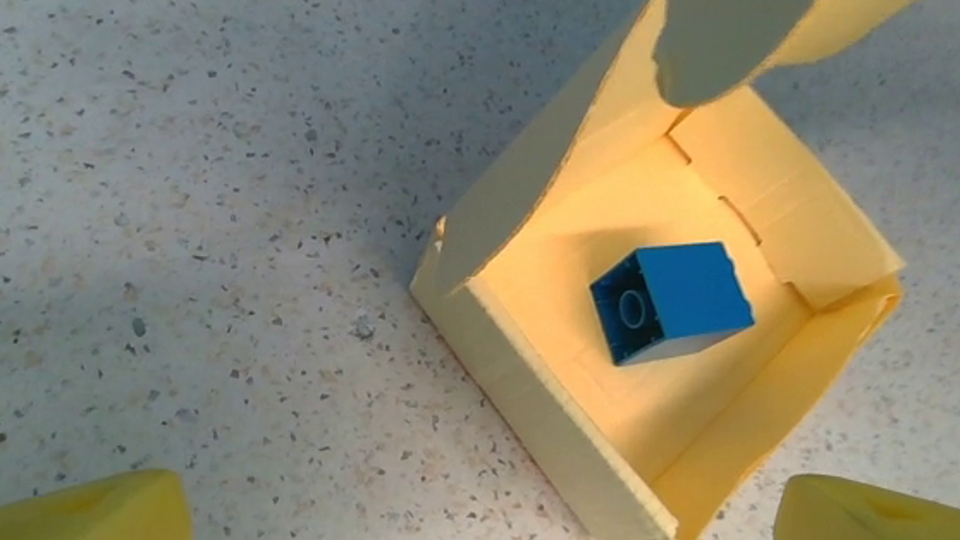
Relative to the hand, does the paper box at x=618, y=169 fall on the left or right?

Right

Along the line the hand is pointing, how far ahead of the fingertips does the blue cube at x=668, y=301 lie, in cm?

12.3 centimetres

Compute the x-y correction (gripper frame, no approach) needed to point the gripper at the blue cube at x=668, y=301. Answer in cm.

6.1 centimetres right, then 3.8 centimetres down

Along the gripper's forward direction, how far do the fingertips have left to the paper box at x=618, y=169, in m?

0.196 metres

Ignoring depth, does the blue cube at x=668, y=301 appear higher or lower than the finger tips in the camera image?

Higher

